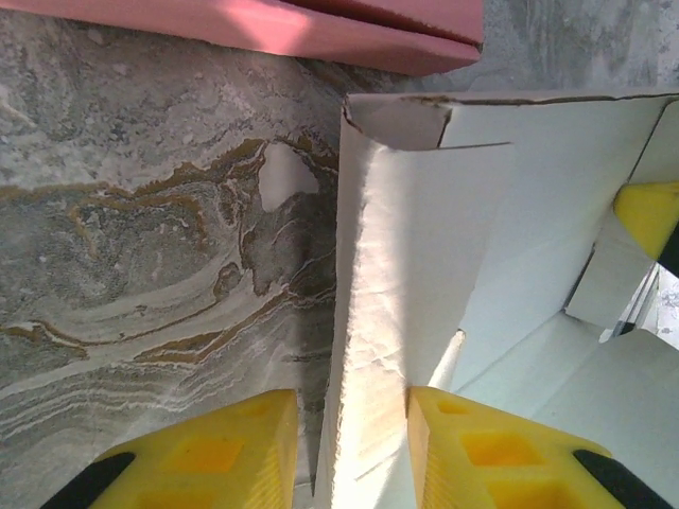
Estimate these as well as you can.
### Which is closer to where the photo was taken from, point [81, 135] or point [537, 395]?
point [81, 135]

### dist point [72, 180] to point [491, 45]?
193 mm

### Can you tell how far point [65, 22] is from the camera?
79 mm

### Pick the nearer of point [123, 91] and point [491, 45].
point [123, 91]

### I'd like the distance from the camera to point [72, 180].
82 mm

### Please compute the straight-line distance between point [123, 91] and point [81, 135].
13 mm

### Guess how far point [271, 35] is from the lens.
92 mm

